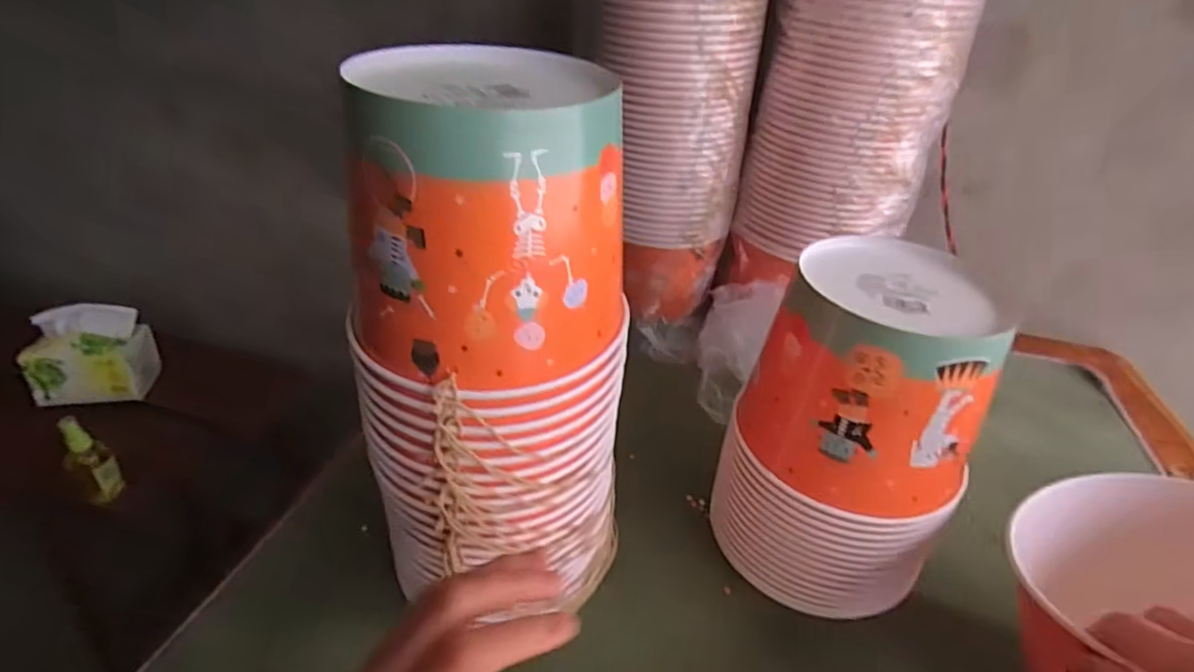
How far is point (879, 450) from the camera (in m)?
0.367
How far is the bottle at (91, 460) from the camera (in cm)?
73.8
